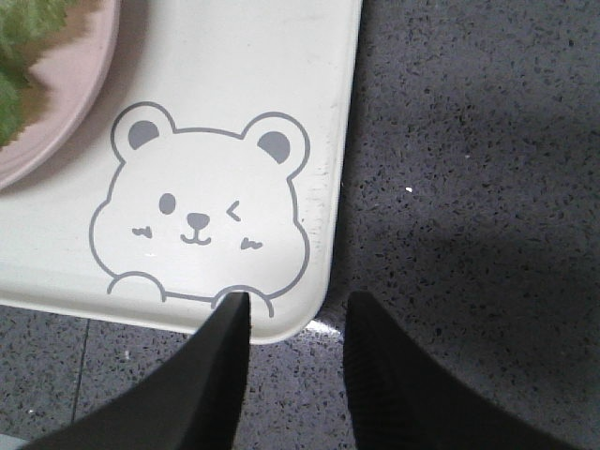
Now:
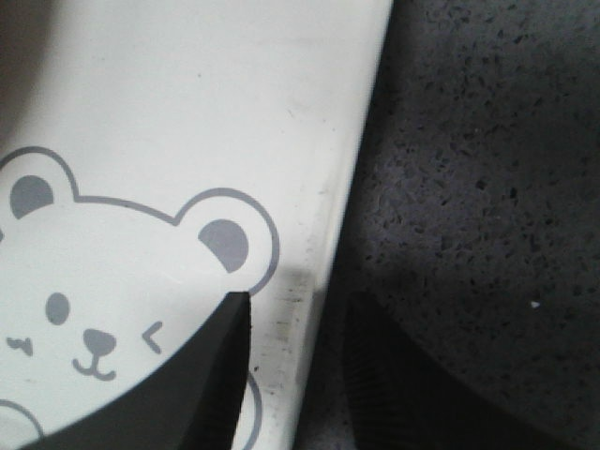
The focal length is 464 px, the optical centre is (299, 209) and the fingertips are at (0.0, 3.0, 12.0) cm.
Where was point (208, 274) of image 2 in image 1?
[266, 166]
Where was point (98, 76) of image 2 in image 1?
[183, 52]
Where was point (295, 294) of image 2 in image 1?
[322, 170]
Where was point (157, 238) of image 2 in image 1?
[230, 148]
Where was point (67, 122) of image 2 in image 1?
[164, 83]
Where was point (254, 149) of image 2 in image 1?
[287, 86]
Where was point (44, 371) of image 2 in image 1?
[161, 247]
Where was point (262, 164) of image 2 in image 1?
[293, 94]
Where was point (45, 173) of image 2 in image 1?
[151, 118]
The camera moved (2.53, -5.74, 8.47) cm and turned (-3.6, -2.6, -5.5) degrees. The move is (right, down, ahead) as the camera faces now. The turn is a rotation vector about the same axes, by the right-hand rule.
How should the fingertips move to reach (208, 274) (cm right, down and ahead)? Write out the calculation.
Same point in image 1: (266, 166)
Lens distortion: small
Corrected for the turn = (266, 166) rotated by (3.6, 2.6, 5.5) degrees = (293, 135)
Shift in y = 135 - 274 = -139 px
Pixels from centre = 135 - 209 = -74 px
Depth = (focal length · move down - pixels from centre · move ahead) / shift = (464 · (-5.74) - (-74) · 8.47) / (-139) = (-2663.36 - (-626.78)) / (-139) = -2036.58 / (-139) = 14.7 cm
Right of the camera = (x - centre x) · depth / focal length = (208 - 299) · 14.7 / 464 = -2.9 cm
Down from the camera = (y - centre y) · depth / focal length = (274 - 209) · 14.7 / 464 = 2.1 cm
Offset = (right, down, depth) - fingertips = (-2.9, 2.1, 14.7) - (0.0, 3.0, 12.0) = (-2.9, -0.9, 2.7) cm
Between the fingers? no
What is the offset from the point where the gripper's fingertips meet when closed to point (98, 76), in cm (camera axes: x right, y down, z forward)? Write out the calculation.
Same point in image 1: (183, 52)
Lens distortion: small
Corrected for the turn = (183, 52) rotated by (3.6, 2.6, 5.5) degrees = (220, 11)
Shift in x = 220 - 98 = 122 px
Pixels from centre = 220 - 299 = -79 px
Depth = (focal length · move right - pixels from centre · move ahead) / shift = (464 · 2.53 - (-79) · 8.47) / 122 = (1173.92 - (-669.13)) / 122 = 1843.05 / 122 = 15.1 cm
Right of the camera = (x - centre x) · depth / focal length = (98 - 299) · 15.1 / 464 = -6.5 cm
Down from the camera = (y - centre y) · depth / focal length = (76 - 209) · 15.1 / 464 = -4.3 cm
Offset = (right, down, depth) - fingertips = (-6.5, -4.3, 15.1) - (0.0, 3.0, 12.0) = (-6.5, -7.3, 3.1) cm
Between the fingers? no
